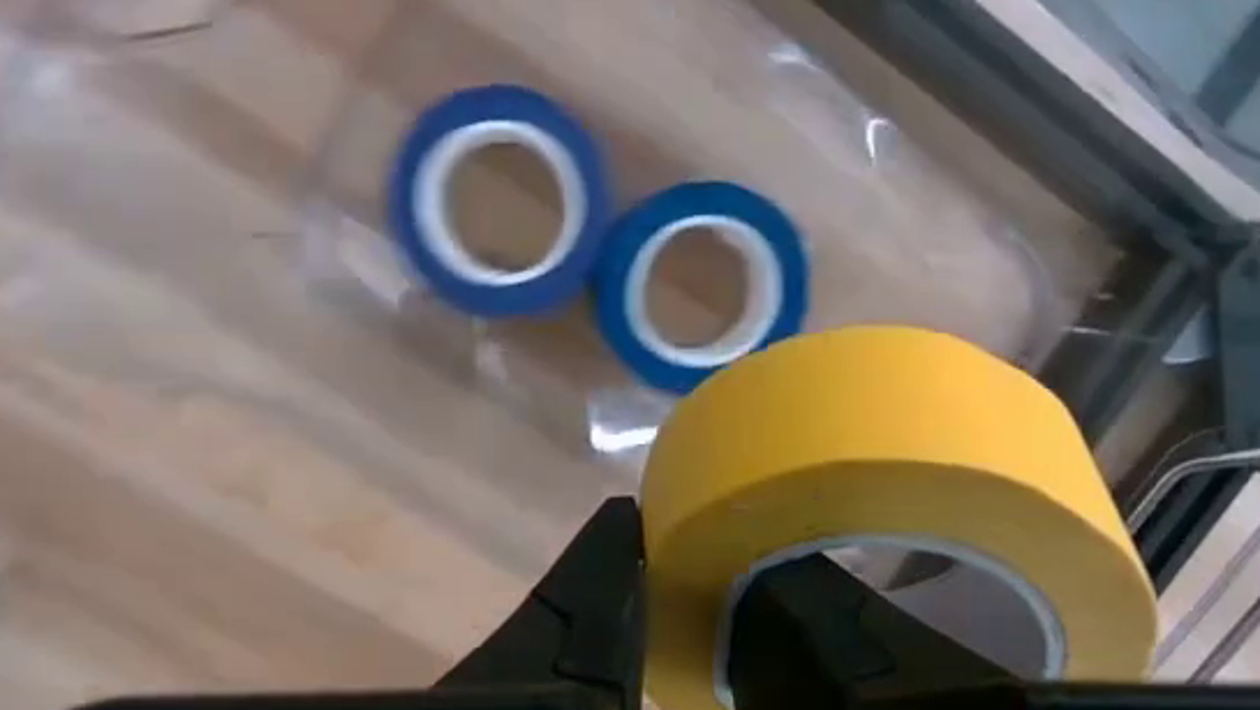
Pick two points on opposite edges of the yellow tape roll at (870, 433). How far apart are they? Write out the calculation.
Actual size ~ 5.3 cm
Opposite edges: (649, 554), (1104, 486)
Size in the image = sqrt((1104 - 649)**2 + (554 - 486)**2) = 460 px
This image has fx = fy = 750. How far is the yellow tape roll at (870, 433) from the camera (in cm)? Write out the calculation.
Depth = focal length * actual size / size in the image = 750 * 5.3 / 460 = 8.6 cm
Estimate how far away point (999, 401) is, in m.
0.09
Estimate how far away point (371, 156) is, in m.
0.22
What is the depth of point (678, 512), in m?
0.08
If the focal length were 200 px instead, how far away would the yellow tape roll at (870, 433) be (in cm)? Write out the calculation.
Depth = focal length * actual size / size in the image = 200 * 5.3 / 460 = 2.3 cm
